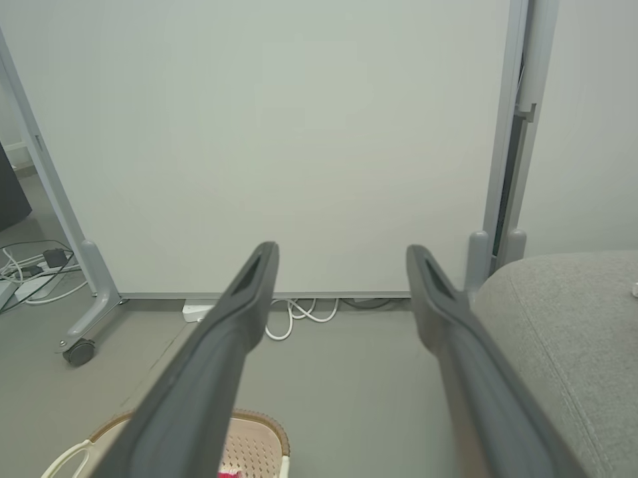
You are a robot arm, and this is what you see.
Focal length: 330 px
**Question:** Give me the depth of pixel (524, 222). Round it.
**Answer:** Estimated at 26 inches.

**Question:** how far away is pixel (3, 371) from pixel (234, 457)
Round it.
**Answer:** Around 28 inches.

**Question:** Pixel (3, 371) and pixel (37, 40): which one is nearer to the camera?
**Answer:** Pixel (37, 40) is in front.

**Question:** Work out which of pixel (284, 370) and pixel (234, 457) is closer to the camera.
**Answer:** Pixel (234, 457), I think.

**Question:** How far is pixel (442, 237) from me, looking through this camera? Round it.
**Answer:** Approximately 28 inches.

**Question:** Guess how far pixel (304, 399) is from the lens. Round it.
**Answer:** Looks like 26 inches.

